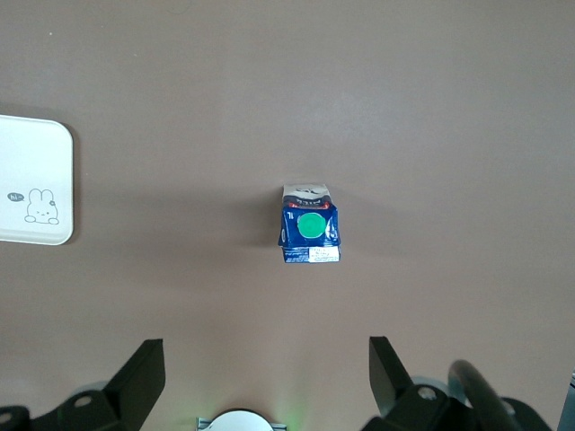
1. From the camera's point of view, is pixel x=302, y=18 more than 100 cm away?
No.
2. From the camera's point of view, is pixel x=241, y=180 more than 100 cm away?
No.
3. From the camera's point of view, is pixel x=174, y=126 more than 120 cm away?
No.
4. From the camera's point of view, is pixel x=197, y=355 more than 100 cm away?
No.
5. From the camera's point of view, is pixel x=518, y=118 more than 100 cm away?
No.
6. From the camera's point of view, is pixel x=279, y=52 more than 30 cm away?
Yes.
